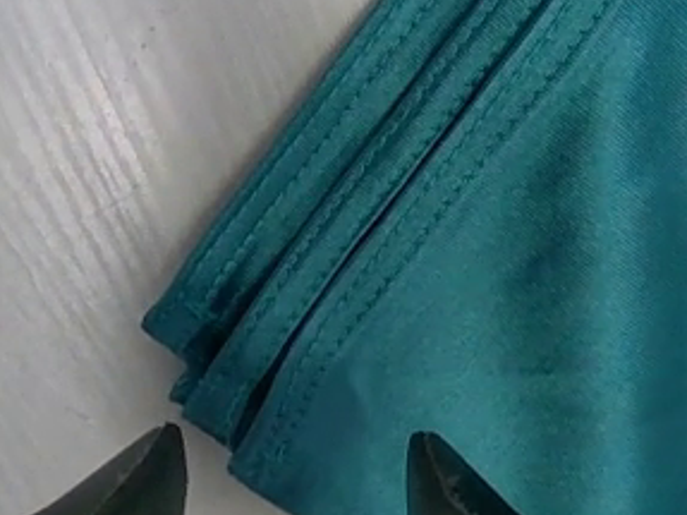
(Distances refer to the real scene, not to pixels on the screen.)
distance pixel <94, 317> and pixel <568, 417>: roughly 8.6 centimeters
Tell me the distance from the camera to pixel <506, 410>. roughly 16.6 centimeters
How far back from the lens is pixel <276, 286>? roughly 15.7 centimeters
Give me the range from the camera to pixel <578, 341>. roughly 16.3 centimeters
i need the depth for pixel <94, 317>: roughly 16.1 centimeters
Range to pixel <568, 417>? roughly 16.7 centimeters
